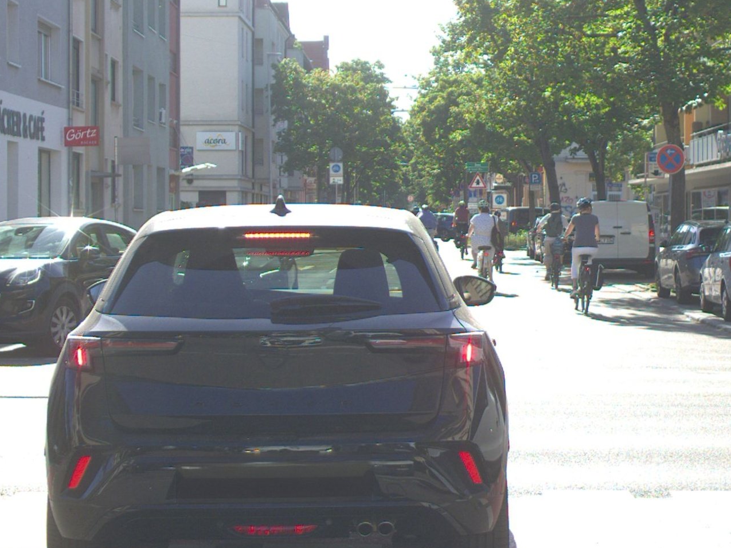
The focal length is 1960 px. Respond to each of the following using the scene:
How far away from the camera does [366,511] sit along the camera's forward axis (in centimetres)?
685

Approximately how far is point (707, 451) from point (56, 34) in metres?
32.7

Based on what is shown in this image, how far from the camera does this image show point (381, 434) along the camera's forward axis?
7014mm

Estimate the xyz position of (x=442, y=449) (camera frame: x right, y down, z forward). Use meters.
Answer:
(0.28, 0.64, 7.21)

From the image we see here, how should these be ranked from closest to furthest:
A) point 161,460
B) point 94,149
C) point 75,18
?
point 161,460 → point 75,18 → point 94,149

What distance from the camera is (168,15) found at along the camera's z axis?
6348cm

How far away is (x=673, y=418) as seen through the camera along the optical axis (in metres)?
14.0

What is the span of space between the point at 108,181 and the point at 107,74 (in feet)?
8.90

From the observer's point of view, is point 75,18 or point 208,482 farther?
point 75,18

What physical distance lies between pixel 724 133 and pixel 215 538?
65.3 m

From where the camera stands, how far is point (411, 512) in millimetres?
6993

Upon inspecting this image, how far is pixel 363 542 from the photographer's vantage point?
7609 mm

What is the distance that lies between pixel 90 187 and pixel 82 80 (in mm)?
2542

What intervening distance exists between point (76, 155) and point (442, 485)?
39.9 metres

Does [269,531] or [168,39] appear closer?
[269,531]

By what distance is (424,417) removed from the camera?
7.09m

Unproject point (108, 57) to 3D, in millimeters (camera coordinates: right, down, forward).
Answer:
(-6616, -5547, 50531)

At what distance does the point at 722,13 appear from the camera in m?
36.4

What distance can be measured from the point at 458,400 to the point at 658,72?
32707 mm

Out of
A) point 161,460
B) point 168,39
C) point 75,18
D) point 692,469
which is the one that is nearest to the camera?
point 161,460

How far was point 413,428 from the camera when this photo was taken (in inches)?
277

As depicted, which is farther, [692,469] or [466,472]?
[692,469]

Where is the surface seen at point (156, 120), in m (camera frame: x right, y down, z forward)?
(-6.45, -4.71, 60.78)
